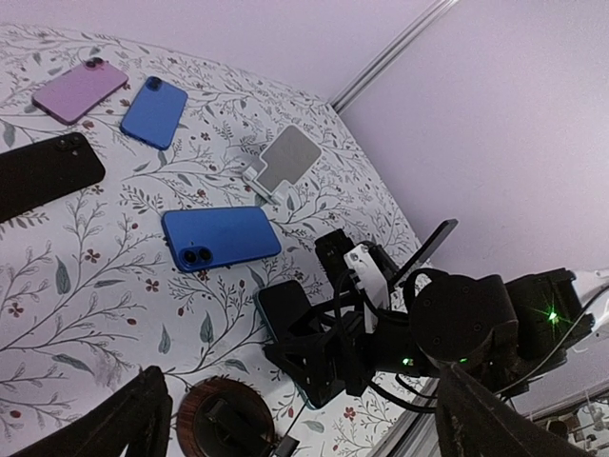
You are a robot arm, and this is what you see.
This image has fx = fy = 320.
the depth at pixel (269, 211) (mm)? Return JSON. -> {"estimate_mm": 445}
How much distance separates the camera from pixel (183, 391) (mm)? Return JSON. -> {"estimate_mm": 237}
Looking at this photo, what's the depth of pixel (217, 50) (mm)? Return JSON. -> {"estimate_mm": 572}
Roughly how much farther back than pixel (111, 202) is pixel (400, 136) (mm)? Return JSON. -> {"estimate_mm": 522}
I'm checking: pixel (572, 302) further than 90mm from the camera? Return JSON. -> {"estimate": true}
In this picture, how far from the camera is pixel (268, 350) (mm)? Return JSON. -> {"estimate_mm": 300}
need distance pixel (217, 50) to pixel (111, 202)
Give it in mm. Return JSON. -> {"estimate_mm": 430}
